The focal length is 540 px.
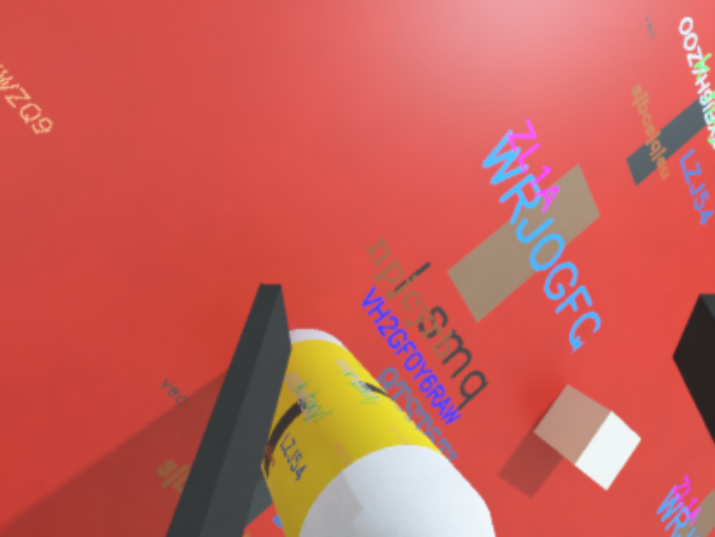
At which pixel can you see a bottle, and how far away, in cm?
(380, 518), 15.0 cm

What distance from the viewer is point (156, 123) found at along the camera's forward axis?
0.229 metres

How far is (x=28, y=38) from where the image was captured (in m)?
0.208

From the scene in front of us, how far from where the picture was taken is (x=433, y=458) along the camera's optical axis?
0.173 m

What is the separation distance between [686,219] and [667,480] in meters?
0.213

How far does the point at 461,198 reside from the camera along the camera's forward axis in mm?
288

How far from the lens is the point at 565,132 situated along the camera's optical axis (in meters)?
0.302

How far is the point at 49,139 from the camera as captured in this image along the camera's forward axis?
0.717 feet

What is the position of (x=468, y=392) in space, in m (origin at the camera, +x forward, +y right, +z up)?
(0.322, 0.067, -0.074)

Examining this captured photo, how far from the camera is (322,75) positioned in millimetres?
247

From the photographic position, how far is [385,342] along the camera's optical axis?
0.962 feet

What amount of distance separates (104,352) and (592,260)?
0.276m

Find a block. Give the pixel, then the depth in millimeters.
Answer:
[587, 435], 319 millimeters

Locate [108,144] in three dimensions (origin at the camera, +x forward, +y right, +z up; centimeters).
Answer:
(22.6, -9.8, 5.0)
